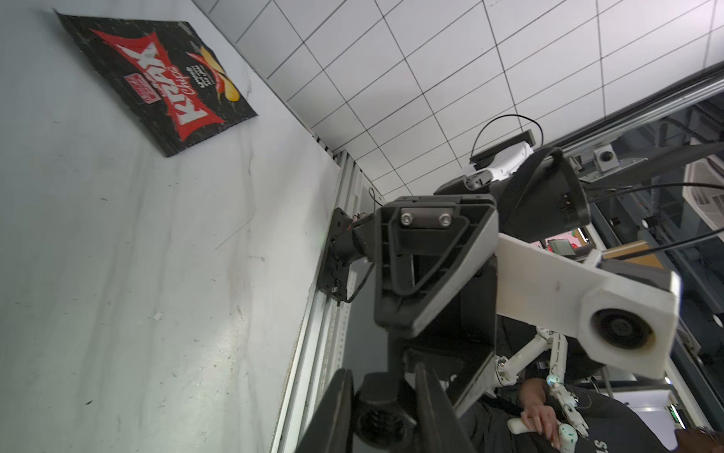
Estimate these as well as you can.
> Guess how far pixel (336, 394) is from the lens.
Estimated at 7.8 cm.
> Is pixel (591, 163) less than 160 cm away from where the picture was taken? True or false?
true
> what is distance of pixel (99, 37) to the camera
That's 32.7 cm.
